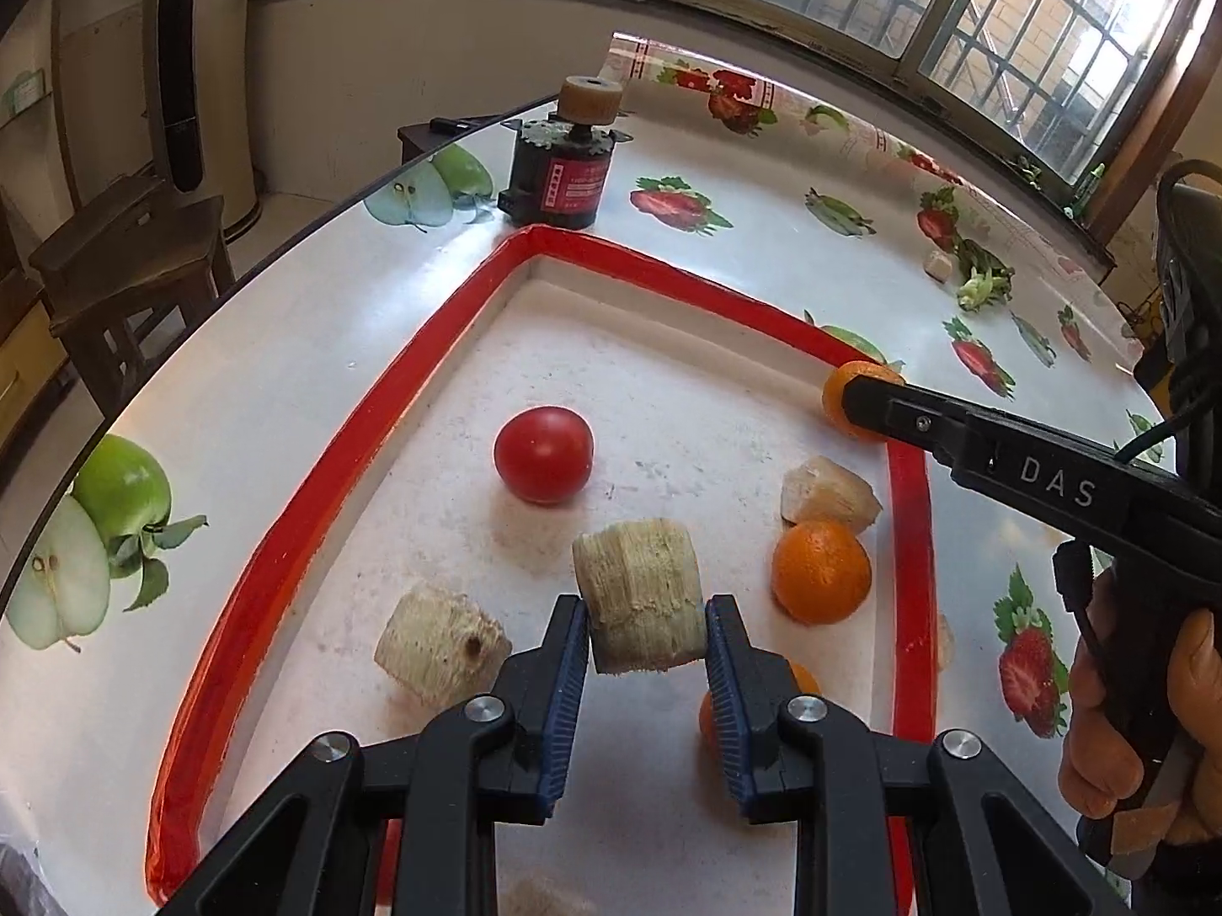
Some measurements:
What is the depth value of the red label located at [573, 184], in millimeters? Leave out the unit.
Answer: 256
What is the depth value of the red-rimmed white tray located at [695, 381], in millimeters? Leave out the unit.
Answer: 231
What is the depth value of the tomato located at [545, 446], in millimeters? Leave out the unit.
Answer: 159
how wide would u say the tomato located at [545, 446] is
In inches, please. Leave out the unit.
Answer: 1.3
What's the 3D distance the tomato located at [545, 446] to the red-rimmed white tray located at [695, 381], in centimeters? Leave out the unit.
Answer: 9.5
